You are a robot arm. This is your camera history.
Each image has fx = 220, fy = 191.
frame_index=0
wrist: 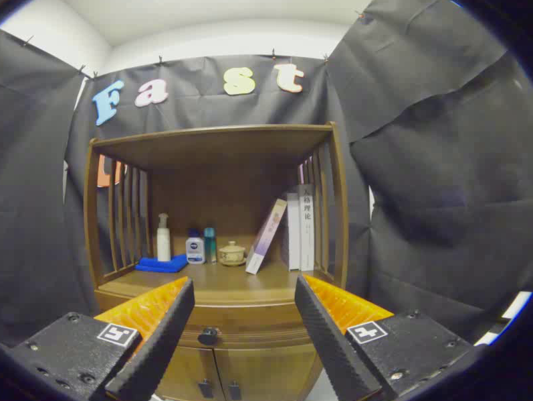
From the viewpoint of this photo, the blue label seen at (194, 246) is 66 cm away.
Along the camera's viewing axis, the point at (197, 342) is 34 cm out.
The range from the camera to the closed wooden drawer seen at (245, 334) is 35 cm.
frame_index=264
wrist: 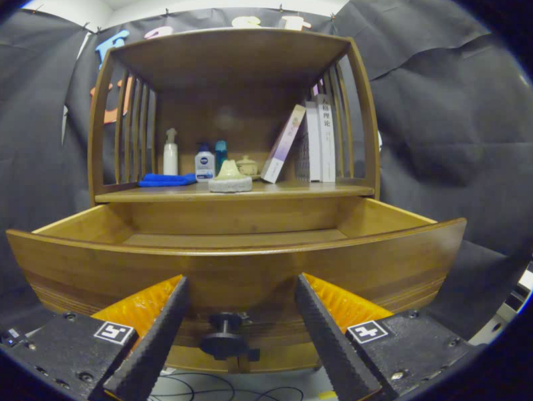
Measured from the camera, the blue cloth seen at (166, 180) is 52 cm away.
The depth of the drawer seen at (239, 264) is 14 cm.
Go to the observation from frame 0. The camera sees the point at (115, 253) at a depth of 44 cm.
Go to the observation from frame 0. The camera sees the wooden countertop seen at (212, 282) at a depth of 49 cm.
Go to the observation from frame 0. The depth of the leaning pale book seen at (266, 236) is 57 cm.
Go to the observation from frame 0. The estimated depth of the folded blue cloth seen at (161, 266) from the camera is 55 cm.
